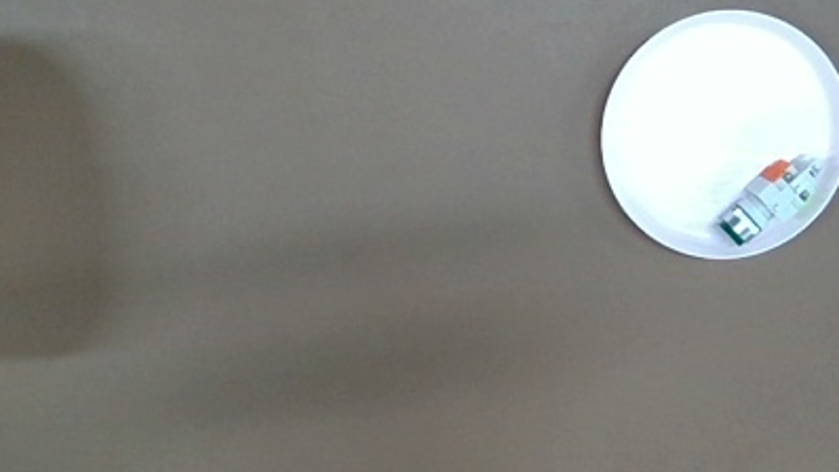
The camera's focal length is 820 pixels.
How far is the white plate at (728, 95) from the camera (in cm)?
60.8
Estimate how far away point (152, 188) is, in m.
0.64
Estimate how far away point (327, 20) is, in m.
0.61
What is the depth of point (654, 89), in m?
0.61
